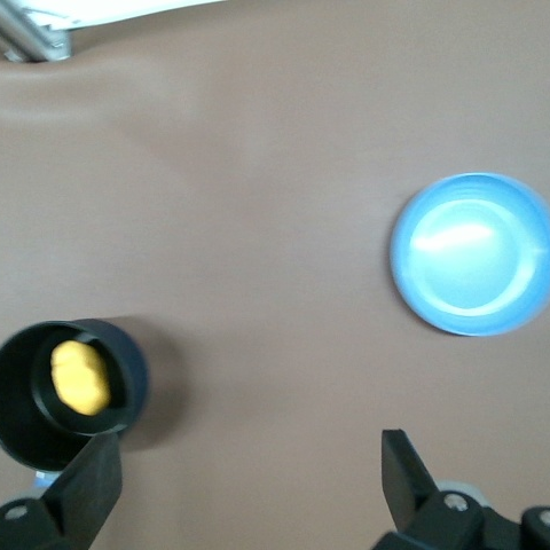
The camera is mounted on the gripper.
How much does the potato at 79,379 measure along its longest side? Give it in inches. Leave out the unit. 3.6
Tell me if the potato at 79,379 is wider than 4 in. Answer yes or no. no
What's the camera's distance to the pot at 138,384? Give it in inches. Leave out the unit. 20.0
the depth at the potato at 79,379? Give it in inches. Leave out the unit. 20.8
